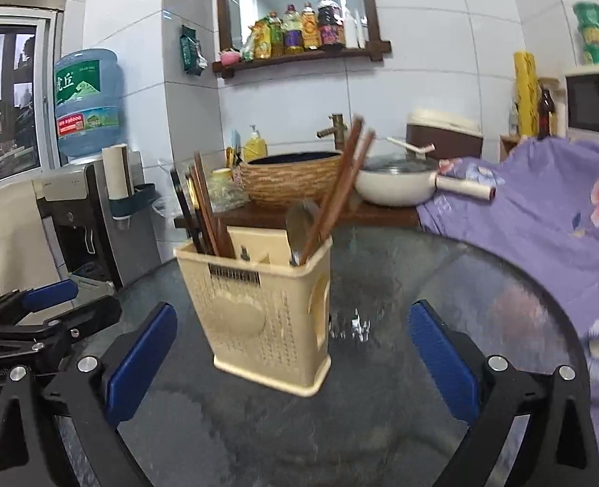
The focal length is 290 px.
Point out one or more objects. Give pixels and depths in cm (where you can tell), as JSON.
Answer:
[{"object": "water dispenser", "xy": [76, 198]}, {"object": "metal spoon", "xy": [301, 226], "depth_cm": 24.7}, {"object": "purple floral cloth", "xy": [573, 217]}, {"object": "beige perforated utensil holder", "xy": [266, 311], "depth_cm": 23.9}, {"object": "round glass table", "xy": [456, 283]}]

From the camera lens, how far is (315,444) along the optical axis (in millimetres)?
219

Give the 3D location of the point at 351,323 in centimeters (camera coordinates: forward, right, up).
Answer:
(38.3, 7.1, -11.1)

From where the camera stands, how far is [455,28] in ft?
2.761

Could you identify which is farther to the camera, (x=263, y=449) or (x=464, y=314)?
(x=464, y=314)

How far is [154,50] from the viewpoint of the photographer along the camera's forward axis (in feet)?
2.495

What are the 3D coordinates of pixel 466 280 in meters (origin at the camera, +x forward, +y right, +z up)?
(0.434, 0.287, -0.068)

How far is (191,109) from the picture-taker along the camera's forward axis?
98.8 cm

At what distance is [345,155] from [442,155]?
80.3 cm

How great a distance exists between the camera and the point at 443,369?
8.5cm

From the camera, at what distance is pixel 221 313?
0.267 m

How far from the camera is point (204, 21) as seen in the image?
961 millimetres

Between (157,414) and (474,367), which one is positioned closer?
(474,367)

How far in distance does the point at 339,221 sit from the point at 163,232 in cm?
69.3

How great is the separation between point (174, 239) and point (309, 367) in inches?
36.92

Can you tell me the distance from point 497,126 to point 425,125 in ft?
1.553

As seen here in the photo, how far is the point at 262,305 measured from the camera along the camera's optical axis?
9.35 inches
